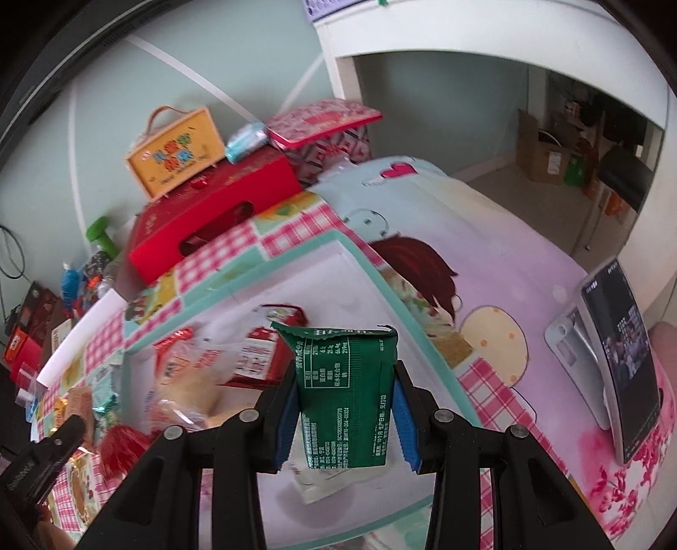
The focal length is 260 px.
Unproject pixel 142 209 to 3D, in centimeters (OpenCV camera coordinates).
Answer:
(-51.6, -22.9, 49.4)

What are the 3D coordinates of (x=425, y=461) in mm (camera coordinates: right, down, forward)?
(24, 47, 62)

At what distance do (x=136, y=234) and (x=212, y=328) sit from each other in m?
0.352

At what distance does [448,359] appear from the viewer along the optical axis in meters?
0.177

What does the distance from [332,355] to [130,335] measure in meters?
0.337

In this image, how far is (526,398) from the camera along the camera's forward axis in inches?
5.68

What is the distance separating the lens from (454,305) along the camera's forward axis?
0.200 m

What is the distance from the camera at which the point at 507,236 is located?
22.9cm

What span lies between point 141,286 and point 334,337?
0.485 meters

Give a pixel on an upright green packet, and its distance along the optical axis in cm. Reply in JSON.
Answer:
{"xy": [347, 402], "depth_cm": 10.5}

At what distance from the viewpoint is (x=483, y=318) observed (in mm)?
186

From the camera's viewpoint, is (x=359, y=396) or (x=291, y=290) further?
(x=291, y=290)

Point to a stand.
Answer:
[577,359]

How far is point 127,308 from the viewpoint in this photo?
0.301 metres

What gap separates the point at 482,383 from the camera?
15.9cm

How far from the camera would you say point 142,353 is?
0.238 metres

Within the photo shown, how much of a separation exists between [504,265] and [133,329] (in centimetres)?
45.6

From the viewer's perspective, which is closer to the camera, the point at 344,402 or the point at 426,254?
the point at 344,402

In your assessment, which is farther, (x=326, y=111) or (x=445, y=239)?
(x=326, y=111)
